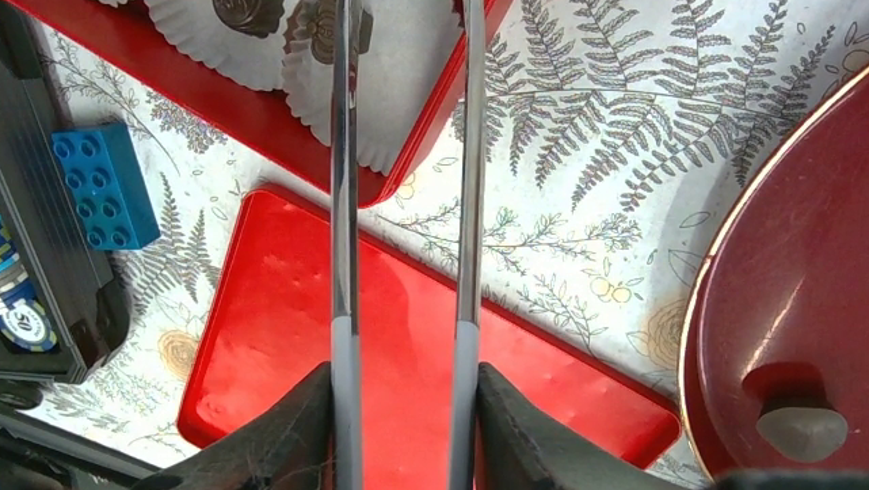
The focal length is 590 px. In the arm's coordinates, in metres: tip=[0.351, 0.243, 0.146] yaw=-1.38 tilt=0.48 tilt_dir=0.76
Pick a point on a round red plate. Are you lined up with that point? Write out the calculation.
Round red plate: pixel (831, 318)
Where the gripper would land: (490, 204)
Error right in the image ≈ 0.149 m
Error up in the image ≈ -0.038 m
Image right, in the arm's axes = (cos(yaw), sin(yaw)) = (cos(-1.38), sin(-1.38)) = (0.190, -0.982)
Image up, in the arm's axes = (-sin(yaw), cos(yaw)) = (0.982, 0.190)
Move = error right * image right + error up * image up = 0.149 * (0.190, -0.982) + (-0.038) * (0.982, 0.190) = (-0.009, -0.154) m
New position = tip + move = (0.351, 0.243) + (-0.009, -0.154) = (0.342, 0.089) m
Distance to move = sqrt((-0.009)^2 + (-0.154)^2) = 0.154 m
Lined up (within 0.02 m)? 0.154 >= 0.02, so no
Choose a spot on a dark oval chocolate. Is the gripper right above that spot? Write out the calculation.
Dark oval chocolate: pixel (244, 6)
Where the gripper would land: (490, 204)
Error right in the image ≈ -0.108 m
Error up in the image ≈ 0.084 m
Image right, in the arm's axes = (cos(yaw), sin(yaw)) = (cos(-1.38), sin(-1.38)) = (0.190, -0.982)
Image up, in the arm's axes = (-sin(yaw), cos(yaw)) = (0.982, 0.190)
Move = error right * image right + error up * image up = -0.108 * (0.190, -0.982) + 0.084 * (0.982, 0.190) = (0.062, 0.122) m
New position = tip + move = (0.351, 0.243) + (0.062, 0.122) = (0.413, 0.365) m
Distance to move = sqrt(0.062^2 + 0.122^2) = 0.137 m
Lined up (within 0.02 m)? 0.137 >= 0.02, so no
